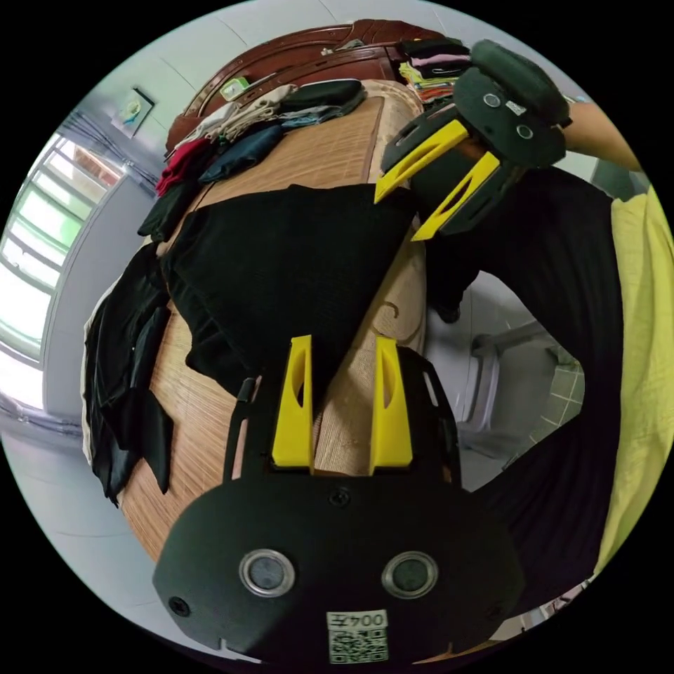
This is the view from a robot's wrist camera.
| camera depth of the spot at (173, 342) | 424 millimetres |
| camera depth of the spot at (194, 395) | 341 millimetres |
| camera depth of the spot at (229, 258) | 340 millimetres |
